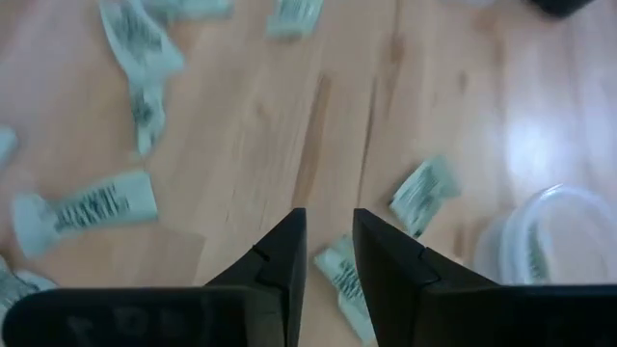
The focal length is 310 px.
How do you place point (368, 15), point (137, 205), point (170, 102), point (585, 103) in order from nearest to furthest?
point (137, 205) → point (170, 102) → point (368, 15) → point (585, 103)

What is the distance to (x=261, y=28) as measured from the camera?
0.227 metres

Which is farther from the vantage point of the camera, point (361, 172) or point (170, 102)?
point (361, 172)

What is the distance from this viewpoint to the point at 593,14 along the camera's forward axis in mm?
373

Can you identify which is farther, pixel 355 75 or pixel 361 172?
pixel 355 75

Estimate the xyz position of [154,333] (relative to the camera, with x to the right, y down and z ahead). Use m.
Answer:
(-0.018, 0.019, 0.037)

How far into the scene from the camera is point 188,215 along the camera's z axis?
176mm

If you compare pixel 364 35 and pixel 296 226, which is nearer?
pixel 296 226

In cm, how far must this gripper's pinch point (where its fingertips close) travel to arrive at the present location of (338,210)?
9.5

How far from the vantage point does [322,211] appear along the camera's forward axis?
0.200 meters

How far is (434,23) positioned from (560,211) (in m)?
0.197

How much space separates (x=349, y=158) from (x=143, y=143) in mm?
129

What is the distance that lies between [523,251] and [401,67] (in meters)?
0.159

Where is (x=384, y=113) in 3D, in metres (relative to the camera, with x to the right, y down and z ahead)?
(0.059, -0.044, 0.238)

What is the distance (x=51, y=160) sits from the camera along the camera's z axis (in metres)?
0.164

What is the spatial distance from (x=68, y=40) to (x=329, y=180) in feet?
0.585

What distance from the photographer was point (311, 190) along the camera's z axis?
7.97 inches

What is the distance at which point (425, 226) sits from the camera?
21.5cm

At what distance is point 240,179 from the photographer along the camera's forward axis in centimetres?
19.1

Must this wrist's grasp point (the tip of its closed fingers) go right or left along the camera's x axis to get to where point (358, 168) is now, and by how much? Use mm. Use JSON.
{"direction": "right", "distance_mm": 25}

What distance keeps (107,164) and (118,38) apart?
3.17 inches

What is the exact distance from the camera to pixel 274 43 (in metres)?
0.227

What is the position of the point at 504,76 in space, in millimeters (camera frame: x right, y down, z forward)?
(187, -89, 293)

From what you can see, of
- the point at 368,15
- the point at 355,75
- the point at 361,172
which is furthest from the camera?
the point at 368,15

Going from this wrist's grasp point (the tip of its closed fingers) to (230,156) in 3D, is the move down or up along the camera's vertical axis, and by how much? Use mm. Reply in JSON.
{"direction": "up", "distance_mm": 28}

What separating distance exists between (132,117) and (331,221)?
0.134 metres

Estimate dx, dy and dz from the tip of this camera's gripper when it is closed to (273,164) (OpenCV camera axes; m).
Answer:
(-0.032, -0.023, 0.091)
